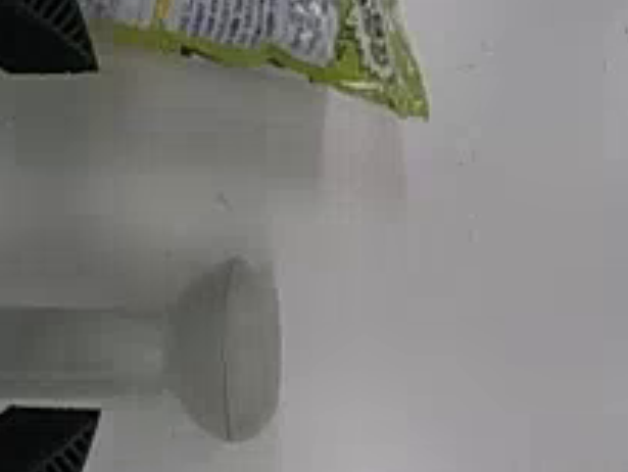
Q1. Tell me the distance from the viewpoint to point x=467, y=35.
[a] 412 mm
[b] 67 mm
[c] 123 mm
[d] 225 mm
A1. [a]

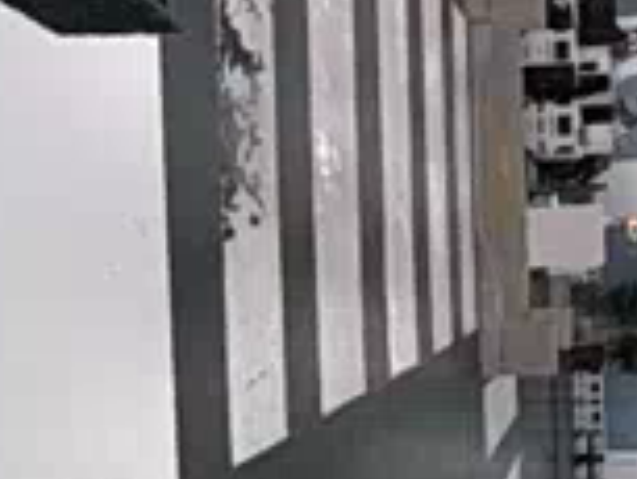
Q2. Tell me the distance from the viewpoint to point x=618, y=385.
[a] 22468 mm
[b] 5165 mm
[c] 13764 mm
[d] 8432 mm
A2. [c]

